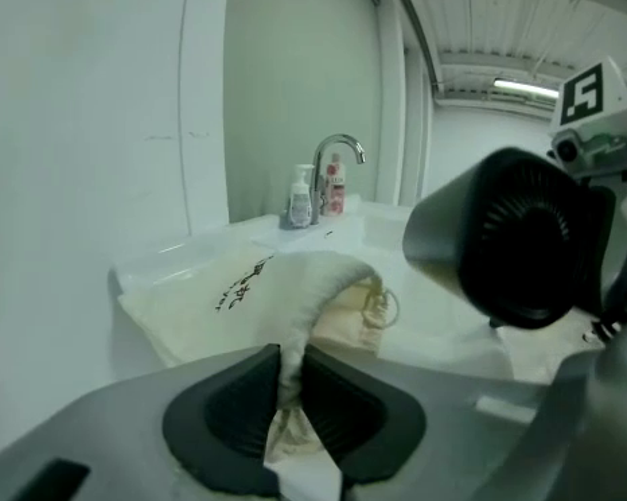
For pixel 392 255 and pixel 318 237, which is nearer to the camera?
pixel 318 237

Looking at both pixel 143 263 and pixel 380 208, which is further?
pixel 380 208

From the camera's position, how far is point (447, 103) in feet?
9.712

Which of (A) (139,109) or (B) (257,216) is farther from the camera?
(B) (257,216)

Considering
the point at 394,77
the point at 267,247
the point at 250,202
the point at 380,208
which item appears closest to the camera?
the point at 267,247

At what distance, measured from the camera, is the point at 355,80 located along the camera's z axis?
1019 millimetres

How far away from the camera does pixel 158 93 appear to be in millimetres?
227

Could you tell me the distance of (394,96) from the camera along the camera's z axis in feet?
4.553

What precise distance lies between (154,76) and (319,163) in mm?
438

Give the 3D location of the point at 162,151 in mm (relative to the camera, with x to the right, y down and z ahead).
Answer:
(-255, -171, 270)

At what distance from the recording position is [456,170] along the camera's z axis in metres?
3.308

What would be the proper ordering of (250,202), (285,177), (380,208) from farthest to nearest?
(380,208)
(285,177)
(250,202)

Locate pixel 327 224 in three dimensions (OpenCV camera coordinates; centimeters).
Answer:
(4.4, -8.0, 61.7)

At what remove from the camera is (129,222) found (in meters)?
0.257

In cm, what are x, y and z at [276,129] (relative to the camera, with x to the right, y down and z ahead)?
(-12.2, -42.4, 64.0)

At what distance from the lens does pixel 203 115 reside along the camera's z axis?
30.7 centimetres

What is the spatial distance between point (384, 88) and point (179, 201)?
6.051 ft

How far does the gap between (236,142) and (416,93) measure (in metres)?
2.637

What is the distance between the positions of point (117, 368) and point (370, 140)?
5.677 ft

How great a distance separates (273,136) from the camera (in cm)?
63.7

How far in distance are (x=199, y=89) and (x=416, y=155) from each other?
260.6cm

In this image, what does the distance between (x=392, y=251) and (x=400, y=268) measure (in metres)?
0.131

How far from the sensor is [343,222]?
67.6cm
